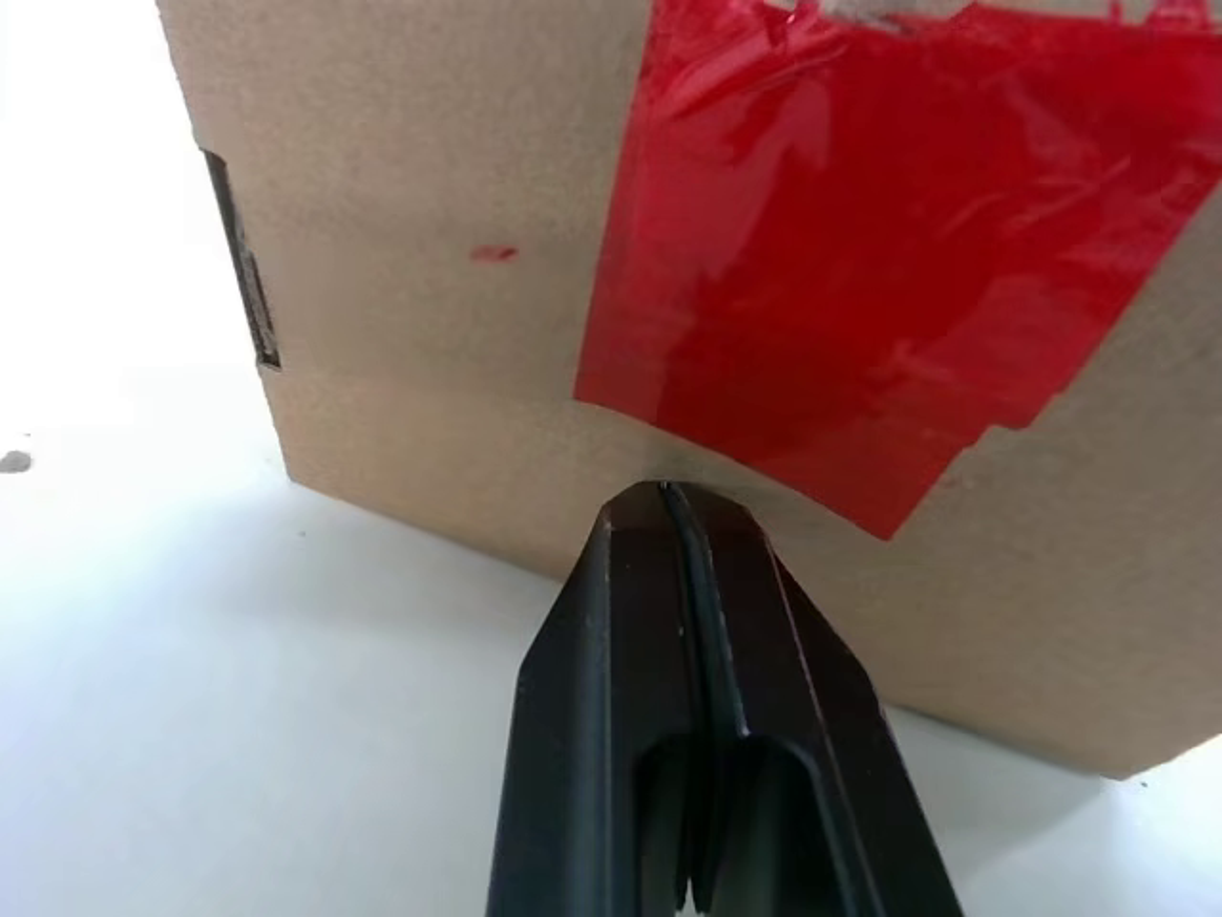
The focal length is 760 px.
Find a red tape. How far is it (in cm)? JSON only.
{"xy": [900, 249], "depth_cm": 6.7}
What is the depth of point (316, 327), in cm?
9.6
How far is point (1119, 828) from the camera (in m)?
0.109
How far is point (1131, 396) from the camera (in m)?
0.067
